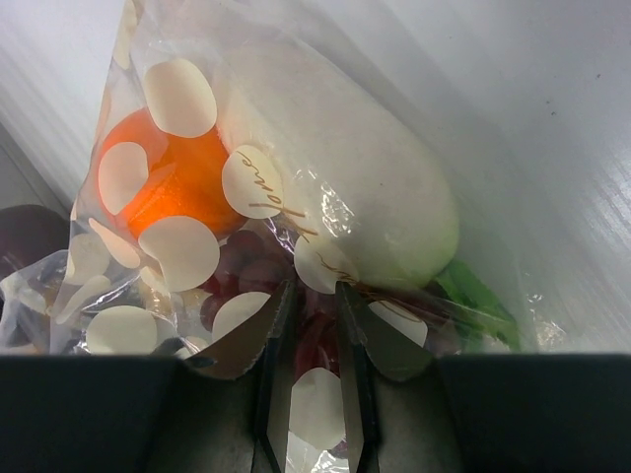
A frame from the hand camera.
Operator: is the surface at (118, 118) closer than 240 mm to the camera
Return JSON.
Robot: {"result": true}
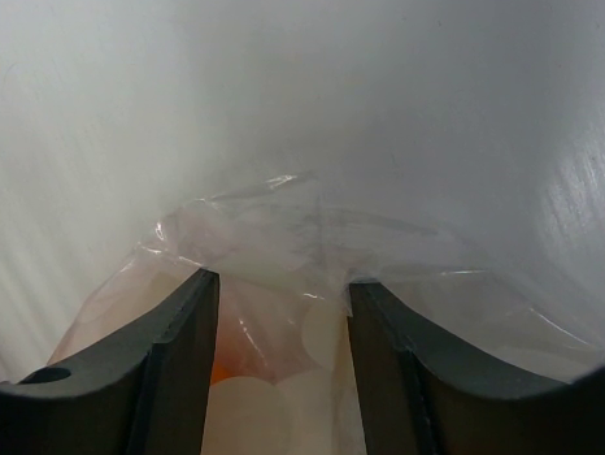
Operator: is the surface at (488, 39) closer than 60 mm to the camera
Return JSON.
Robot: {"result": false}
